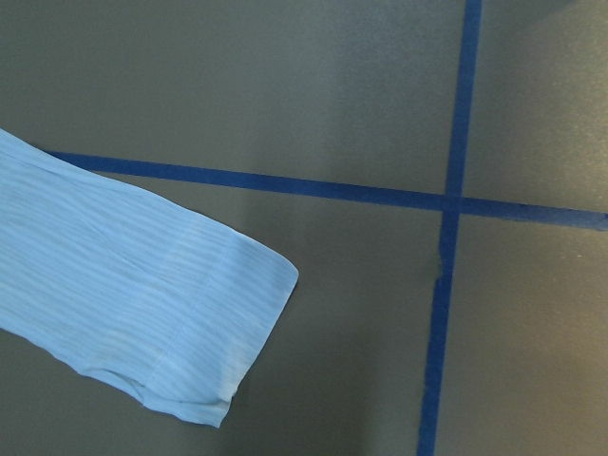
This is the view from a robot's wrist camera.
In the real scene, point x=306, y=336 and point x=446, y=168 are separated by 134 millimetres, point to point.
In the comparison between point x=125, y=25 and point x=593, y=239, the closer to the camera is point x=593, y=239.
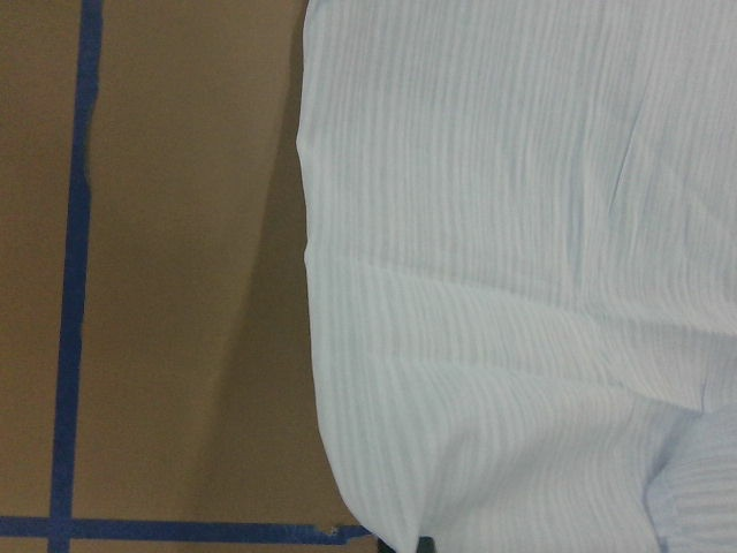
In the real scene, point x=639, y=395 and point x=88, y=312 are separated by 286 millimetres, point to point.
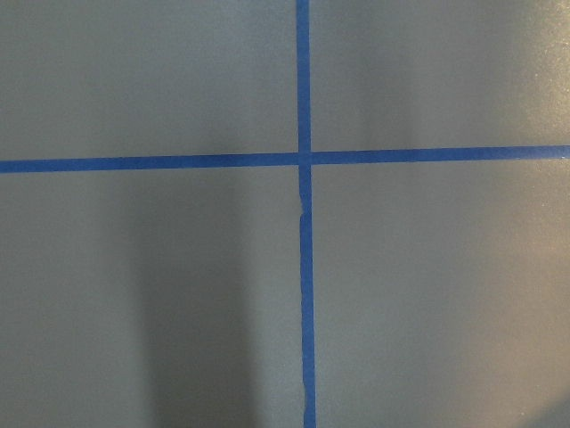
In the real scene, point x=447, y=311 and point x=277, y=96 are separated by 219 millimetres, point to point.
